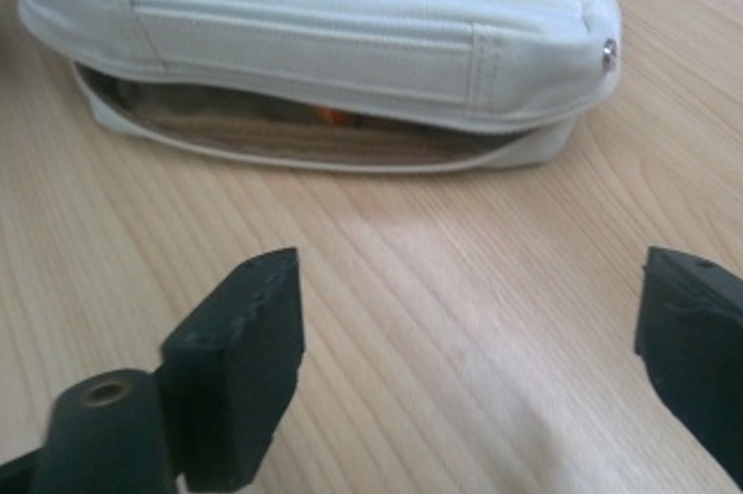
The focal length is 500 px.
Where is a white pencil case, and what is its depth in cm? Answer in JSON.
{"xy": [458, 63], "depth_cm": 16.5}
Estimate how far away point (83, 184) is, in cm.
20.1
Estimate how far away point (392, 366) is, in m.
0.16
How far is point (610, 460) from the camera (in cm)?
14.5
